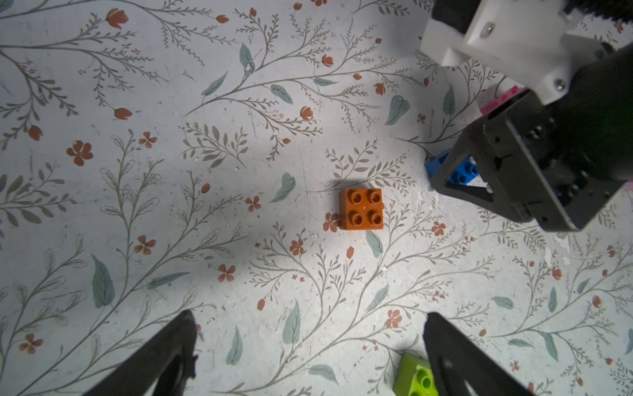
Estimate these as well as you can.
Query: How far is the fingertip position from the orange brick located at (x=360, y=209)? Tell me briefly.
Result: The separation between the fingertips and the orange brick located at (x=360, y=209) measures 10.0 cm.
